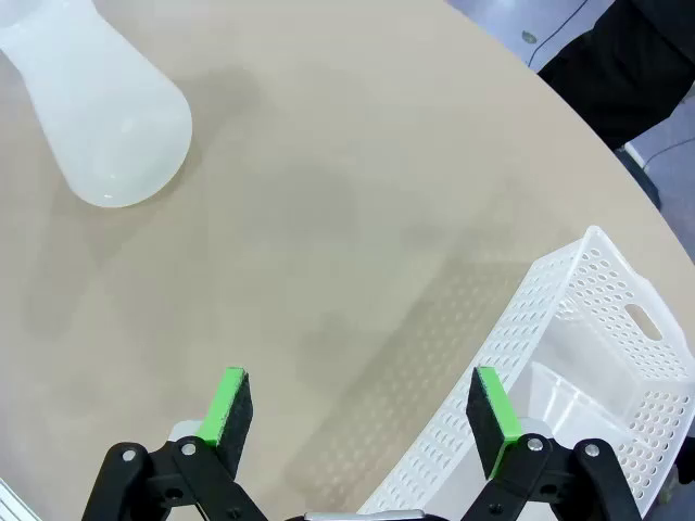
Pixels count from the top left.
Quick one: depth of the spot at (243,229)? 0.261 m
Which object has the greater depth, the spot at (621,332) or the spot at (554,277)? the spot at (621,332)
Who's farther from the camera here, the spot at (453,22) or the spot at (364,493)? the spot at (453,22)
